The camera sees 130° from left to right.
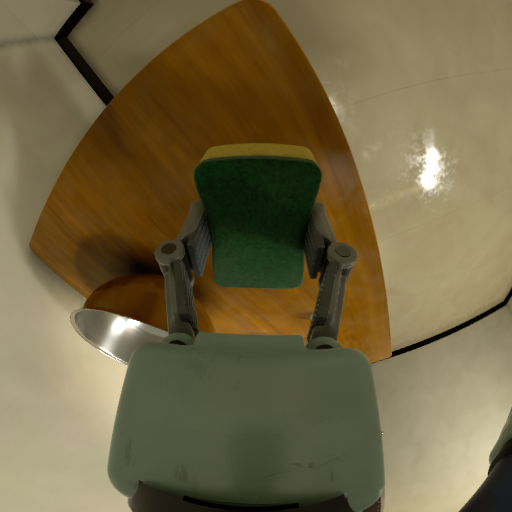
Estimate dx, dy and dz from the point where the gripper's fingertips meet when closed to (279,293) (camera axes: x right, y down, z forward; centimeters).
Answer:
(3.9, 8.1, 23.9)

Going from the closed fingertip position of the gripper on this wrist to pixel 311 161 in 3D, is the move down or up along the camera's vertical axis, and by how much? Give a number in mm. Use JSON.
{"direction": "up", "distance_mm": 27}

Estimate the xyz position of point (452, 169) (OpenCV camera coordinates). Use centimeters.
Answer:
(105.5, -46.4, 82.4)

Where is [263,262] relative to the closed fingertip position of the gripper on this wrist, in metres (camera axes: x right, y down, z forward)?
(0.004, 0.022, 0.010)

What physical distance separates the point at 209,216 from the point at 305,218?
52 mm

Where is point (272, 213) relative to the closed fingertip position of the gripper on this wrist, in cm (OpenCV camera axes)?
(0.8, -0.4, -1.7)

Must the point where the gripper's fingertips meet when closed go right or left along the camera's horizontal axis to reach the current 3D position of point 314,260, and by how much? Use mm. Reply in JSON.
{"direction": "right", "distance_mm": 29}

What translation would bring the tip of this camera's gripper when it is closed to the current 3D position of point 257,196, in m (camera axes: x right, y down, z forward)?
(0.000, -0.012, -0.024)

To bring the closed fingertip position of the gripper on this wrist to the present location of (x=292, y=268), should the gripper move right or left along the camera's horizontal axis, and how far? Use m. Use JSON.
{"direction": "right", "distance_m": 0.023}

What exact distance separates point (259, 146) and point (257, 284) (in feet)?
0.306

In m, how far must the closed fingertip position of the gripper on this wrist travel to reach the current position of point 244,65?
0.153

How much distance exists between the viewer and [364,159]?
88.0cm

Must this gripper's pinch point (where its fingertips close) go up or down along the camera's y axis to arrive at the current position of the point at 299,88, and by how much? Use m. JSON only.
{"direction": "up", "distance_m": 0.135}

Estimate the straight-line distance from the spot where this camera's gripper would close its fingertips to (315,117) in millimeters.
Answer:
136

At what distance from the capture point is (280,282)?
0.520 feet

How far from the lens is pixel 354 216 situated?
261 mm

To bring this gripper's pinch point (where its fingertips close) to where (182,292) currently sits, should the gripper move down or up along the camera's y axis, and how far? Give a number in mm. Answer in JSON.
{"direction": "down", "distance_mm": 33}

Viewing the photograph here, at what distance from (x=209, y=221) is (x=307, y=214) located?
0.054 meters

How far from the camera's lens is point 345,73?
24.62 inches

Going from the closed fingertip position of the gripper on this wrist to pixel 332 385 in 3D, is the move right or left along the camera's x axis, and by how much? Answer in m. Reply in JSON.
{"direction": "right", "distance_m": 0.018}
